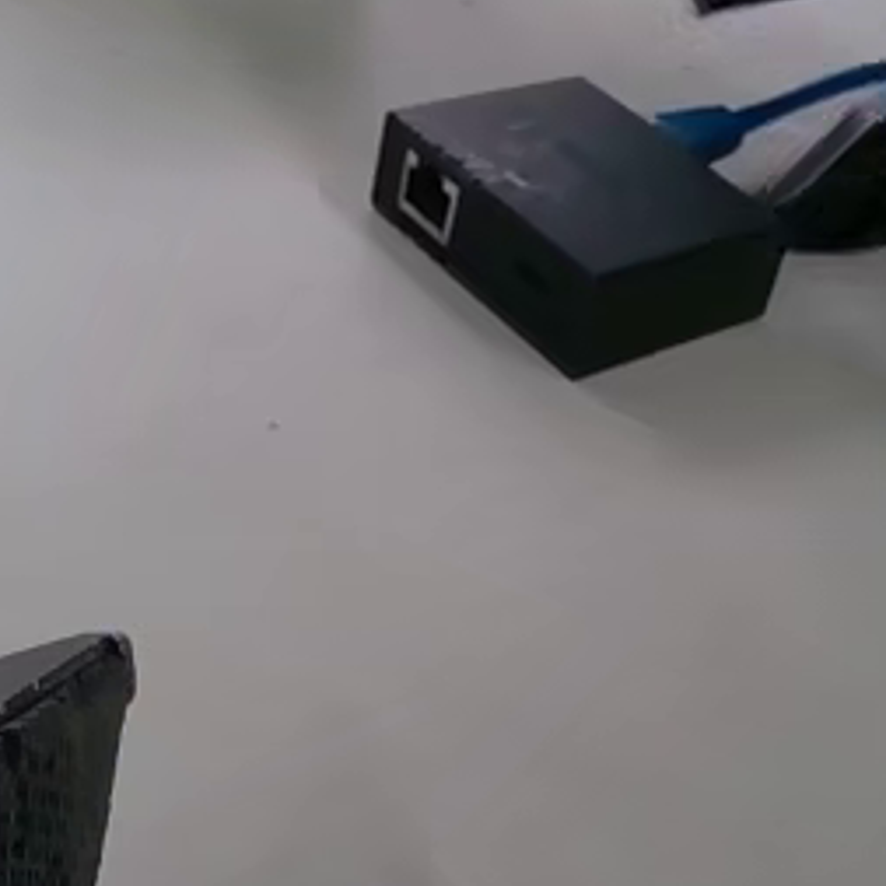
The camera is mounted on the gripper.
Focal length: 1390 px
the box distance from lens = 21.1 cm
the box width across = 6.2 cm
